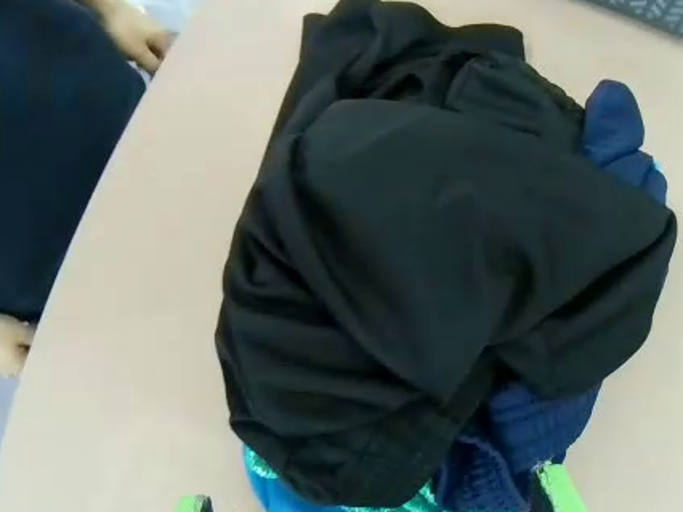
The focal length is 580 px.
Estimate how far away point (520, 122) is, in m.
0.270
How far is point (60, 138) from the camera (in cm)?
44.9
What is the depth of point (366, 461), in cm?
24.1
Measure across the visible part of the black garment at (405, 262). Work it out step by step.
Physical size ≈ 19.1 cm
Endpoints: (242, 214), (646, 334)
Size in the image = √((646 - 242)² + (334 - 214)²) = 421 px
